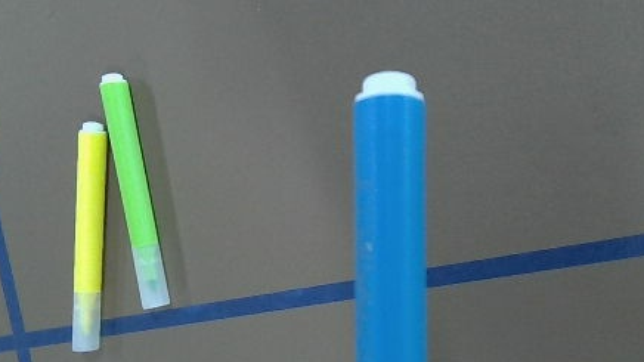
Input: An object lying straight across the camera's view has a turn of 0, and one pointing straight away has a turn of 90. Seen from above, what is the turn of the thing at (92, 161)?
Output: 85°
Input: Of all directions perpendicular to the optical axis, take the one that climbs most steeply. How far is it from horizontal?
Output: 20°
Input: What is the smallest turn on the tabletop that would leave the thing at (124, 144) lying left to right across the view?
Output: 79°
